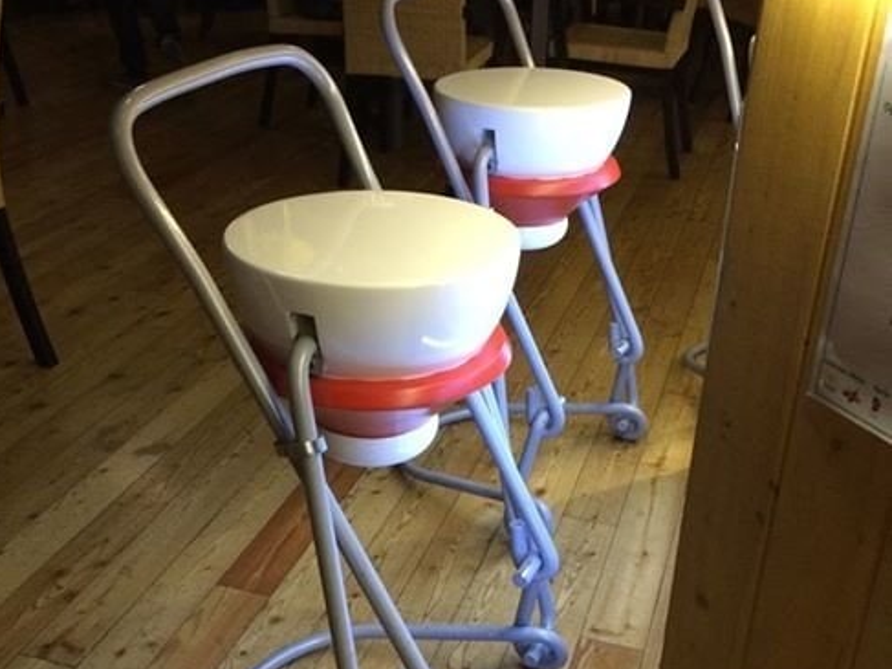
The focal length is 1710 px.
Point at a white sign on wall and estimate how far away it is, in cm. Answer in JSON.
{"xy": [863, 283], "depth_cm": 172.6}
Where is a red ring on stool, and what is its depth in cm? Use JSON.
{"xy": [403, 385], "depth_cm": 209.5}
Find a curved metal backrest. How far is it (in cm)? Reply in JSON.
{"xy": [167, 219], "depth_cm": 207.7}
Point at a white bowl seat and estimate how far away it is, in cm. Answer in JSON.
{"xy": [374, 305], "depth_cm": 202.4}
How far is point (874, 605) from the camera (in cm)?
180.1
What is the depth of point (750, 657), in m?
2.00
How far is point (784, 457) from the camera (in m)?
1.88
